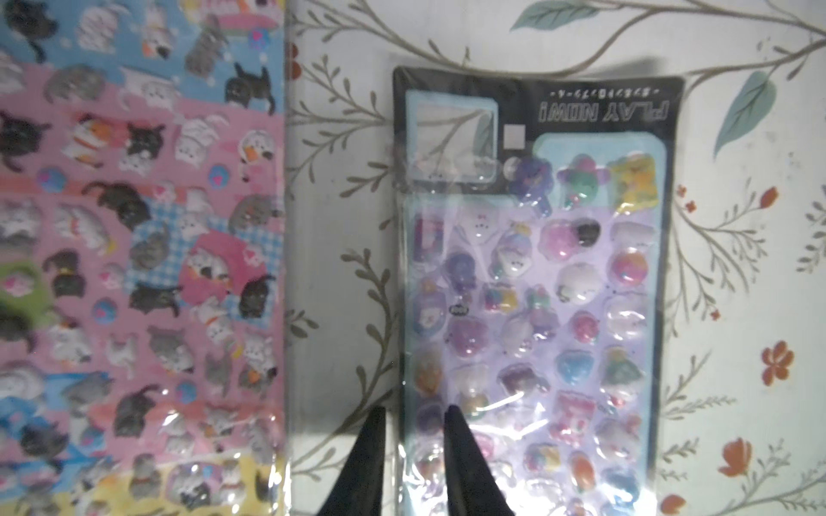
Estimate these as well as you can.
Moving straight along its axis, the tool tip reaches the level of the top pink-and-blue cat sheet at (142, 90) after 0.028 meters.
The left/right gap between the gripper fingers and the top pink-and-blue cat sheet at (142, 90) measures 0.074 meters left.
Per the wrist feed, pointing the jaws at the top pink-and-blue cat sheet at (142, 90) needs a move up.
